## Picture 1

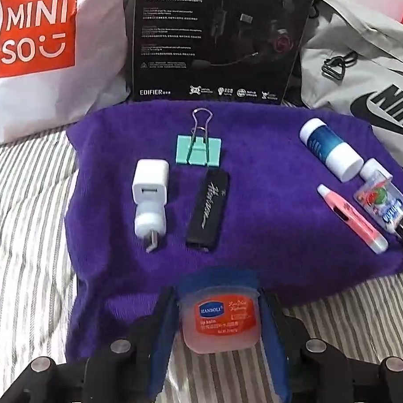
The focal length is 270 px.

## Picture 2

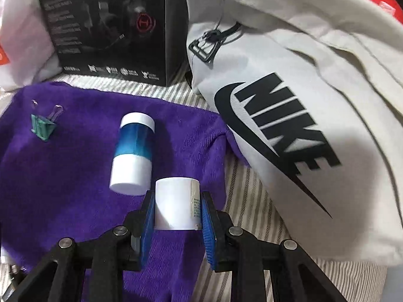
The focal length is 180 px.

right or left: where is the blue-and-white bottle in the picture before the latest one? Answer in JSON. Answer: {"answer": "right"}
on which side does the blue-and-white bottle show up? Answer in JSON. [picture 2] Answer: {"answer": "left"}
